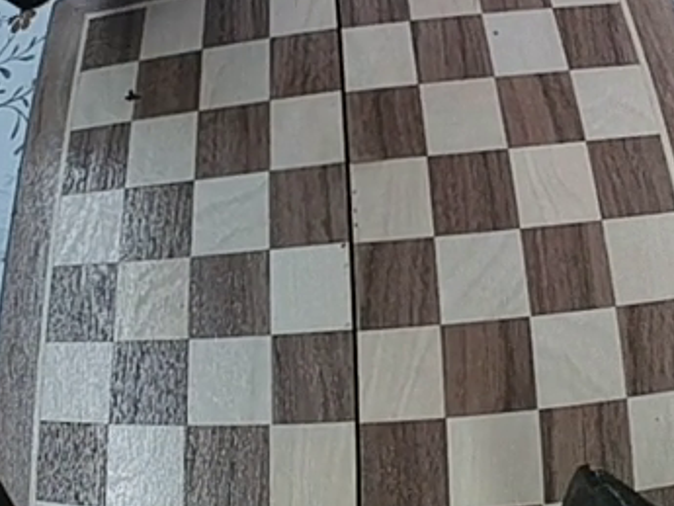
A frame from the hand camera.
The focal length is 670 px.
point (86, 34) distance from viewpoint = 282 millimetres
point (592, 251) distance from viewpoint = 216 millimetres
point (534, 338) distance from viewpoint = 211 millimetres
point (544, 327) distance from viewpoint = 211 millimetres
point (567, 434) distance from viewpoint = 200 millimetres
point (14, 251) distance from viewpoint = 252 millimetres
